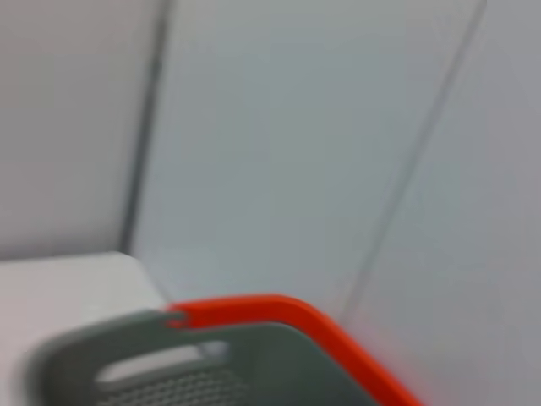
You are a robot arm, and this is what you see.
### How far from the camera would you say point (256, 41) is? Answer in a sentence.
From where the picture was taken, point (256, 41) is about 51.5 cm away.

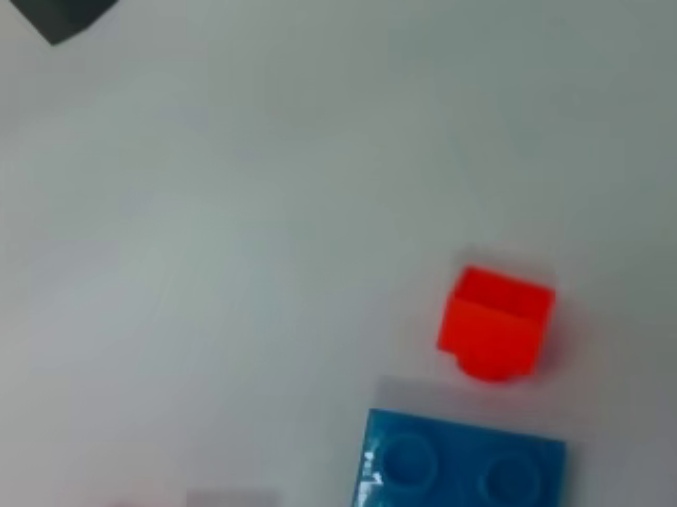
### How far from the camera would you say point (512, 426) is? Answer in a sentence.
From where the picture was taken, point (512, 426) is about 20.2 cm away.

